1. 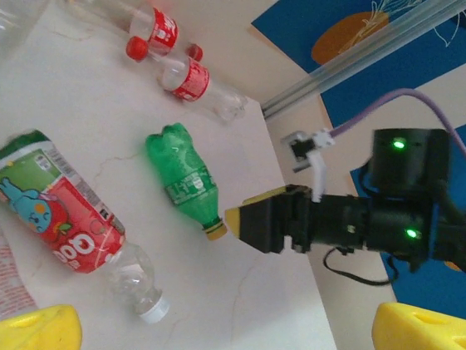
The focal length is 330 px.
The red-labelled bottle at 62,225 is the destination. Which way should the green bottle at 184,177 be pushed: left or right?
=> left
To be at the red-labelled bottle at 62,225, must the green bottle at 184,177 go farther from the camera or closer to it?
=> closer
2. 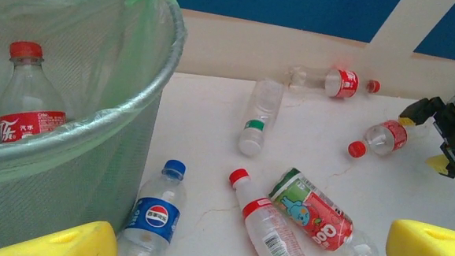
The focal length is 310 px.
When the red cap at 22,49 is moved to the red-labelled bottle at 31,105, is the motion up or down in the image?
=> down
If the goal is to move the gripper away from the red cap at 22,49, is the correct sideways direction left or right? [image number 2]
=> right
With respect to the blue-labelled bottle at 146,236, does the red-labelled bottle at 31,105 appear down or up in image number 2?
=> up
